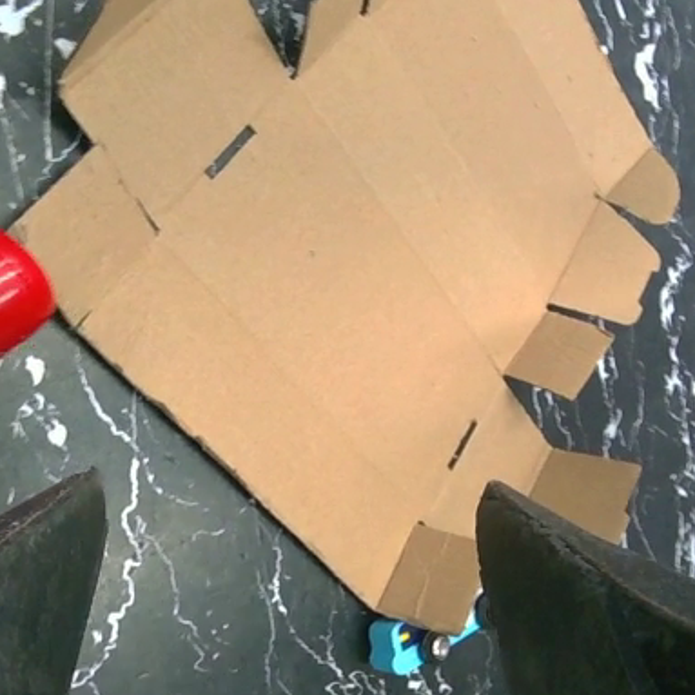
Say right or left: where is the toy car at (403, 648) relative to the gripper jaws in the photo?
right
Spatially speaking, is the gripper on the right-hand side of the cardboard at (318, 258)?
No
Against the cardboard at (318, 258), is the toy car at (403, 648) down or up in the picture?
down
